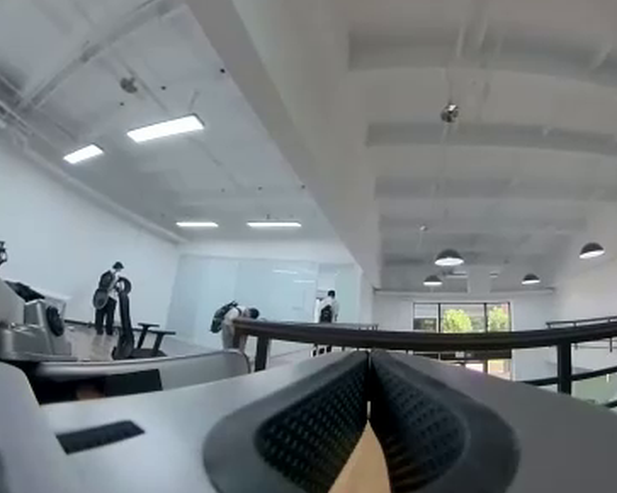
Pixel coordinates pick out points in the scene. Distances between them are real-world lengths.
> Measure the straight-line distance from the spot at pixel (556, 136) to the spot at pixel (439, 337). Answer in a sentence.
From the spot at pixel (556, 136) to the spot at pixel (439, 337) it is 4.09 m.
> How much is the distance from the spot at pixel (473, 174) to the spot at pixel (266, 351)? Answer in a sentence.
The distance of the spot at pixel (473, 174) from the spot at pixel (266, 351) is about 4.53 m.
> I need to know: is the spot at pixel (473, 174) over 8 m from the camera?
No
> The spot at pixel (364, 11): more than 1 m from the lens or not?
Yes
